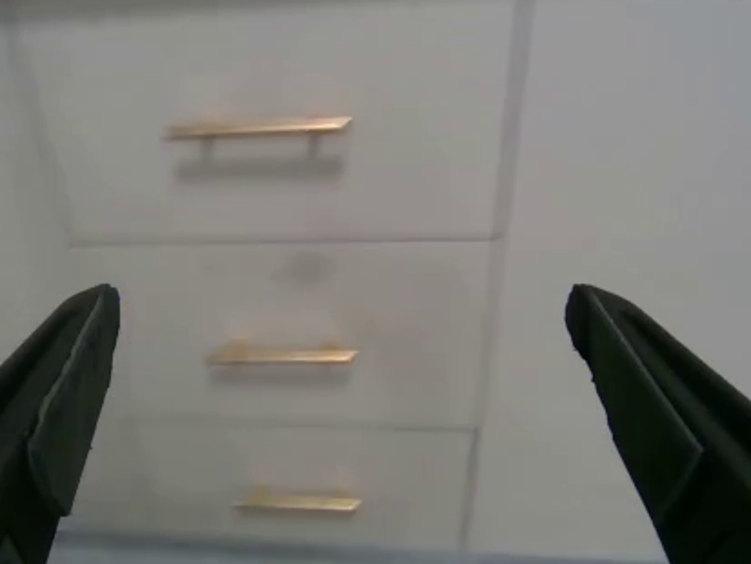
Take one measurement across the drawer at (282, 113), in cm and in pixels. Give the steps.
Actual size: about 38.6 cm
Edge pixels: (44, 117), (500, 111)
Size in pixels = sqrt((500 - 44)^2 + (117 - 111)^2) = 456 px
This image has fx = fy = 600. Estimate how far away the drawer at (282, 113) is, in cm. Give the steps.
Distance = focal length * actual size / size in pixels = 600 * 38.6 / 456 = 50.8 cm
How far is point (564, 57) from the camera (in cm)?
44.1
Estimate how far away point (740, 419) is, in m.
0.088
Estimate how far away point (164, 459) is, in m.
0.769
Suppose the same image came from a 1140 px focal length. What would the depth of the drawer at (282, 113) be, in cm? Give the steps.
Distance = focal length * actual size / size in pixels = 1140 * 38.6 / 456 = 96.5 cm
